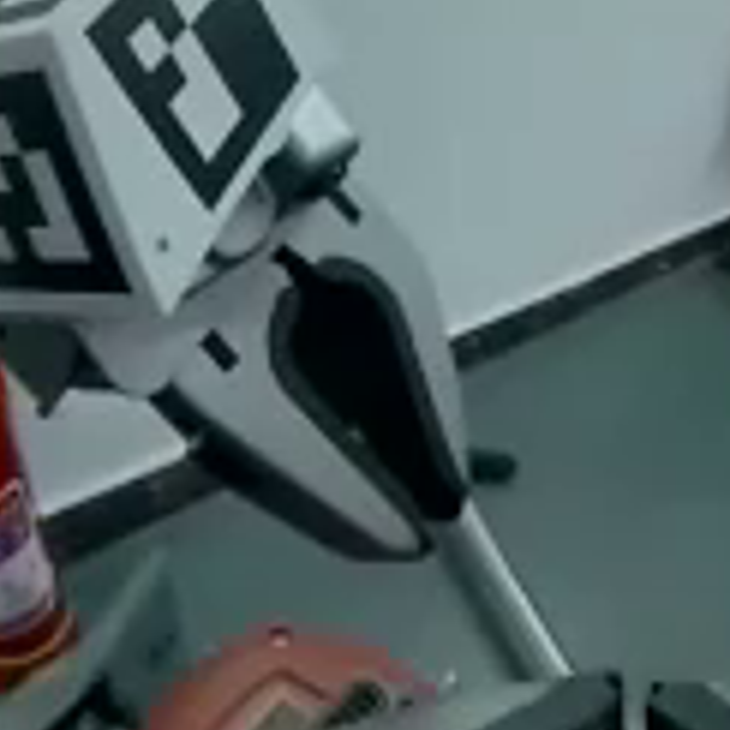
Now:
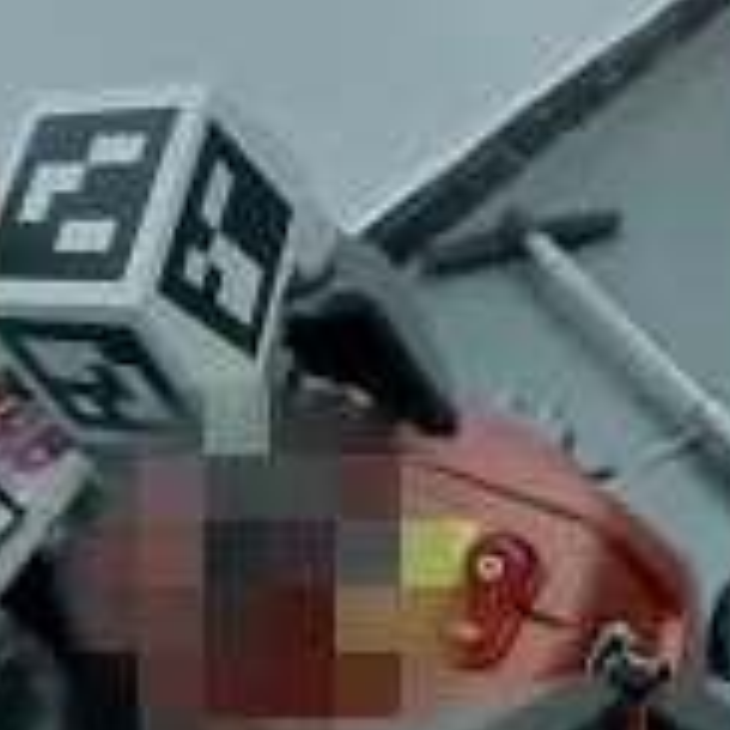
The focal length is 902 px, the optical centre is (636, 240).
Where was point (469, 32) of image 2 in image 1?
[439, 260]
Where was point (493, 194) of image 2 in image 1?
hidden
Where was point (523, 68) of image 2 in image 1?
[468, 298]
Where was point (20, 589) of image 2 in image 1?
out of view
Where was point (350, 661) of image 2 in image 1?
out of view
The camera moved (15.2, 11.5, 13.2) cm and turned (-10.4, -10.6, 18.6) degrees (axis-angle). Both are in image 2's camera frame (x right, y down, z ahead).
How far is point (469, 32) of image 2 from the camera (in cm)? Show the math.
In image 1: (439, 260)
Lens distortion: small
Corrected for the turn = (439, 260) rotated by (10.4, 10.6, -18.6) degrees = (596, 133)
Parallax in x = 596 − 469 = 127 px
Pixels from centre = 596 − 636 = -40 px
Depth = (focal length × move right − pixels from centre × move ahead) ÷ parallax = (902 × 15.2 − (-40) × 13.2) ÷ 127 = (13710.4 − (-528)) ÷ 127 = 14238.4 ÷ 127 = 112.1 cm
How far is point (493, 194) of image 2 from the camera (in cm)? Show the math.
In image 1: hidden, so can't triangulate
Estimated depth ≈ 123.4 cm
